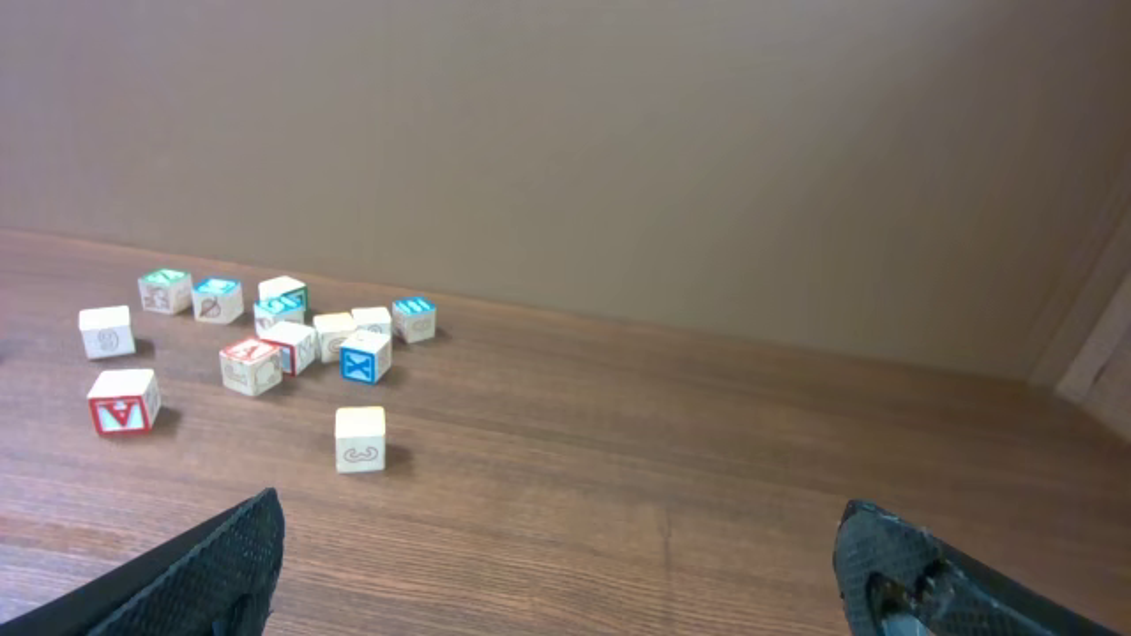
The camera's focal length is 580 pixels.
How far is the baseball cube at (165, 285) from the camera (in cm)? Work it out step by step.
True size: about 4.1 cm
Opposite edges: (165, 269), (165, 313)
Size in the image = 313 - 269 = 44 px
Distance = focal length * true size / size in the image = 580 * 4.1 / 44 = 54.0 cm
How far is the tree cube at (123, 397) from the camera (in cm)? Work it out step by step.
True size: about 4.2 cm
Opposite edges: (123, 370), (123, 433)
Size in the image = 433 - 370 = 63 px
Distance = focal length * true size / size in the image = 580 * 4.2 / 63 = 38.7 cm
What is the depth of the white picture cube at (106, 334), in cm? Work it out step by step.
True size: about 3.9 cm
Opposite edges: (103, 307), (109, 356)
Size in the image = sqrt((109 - 103)^2 + (356 - 307)^2) = 49 px
Distance = focal length * true size / size in the image = 580 * 3.9 / 49 = 46.2 cm
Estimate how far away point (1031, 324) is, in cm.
61.8
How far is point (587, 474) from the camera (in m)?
0.40
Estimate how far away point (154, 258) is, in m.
0.62
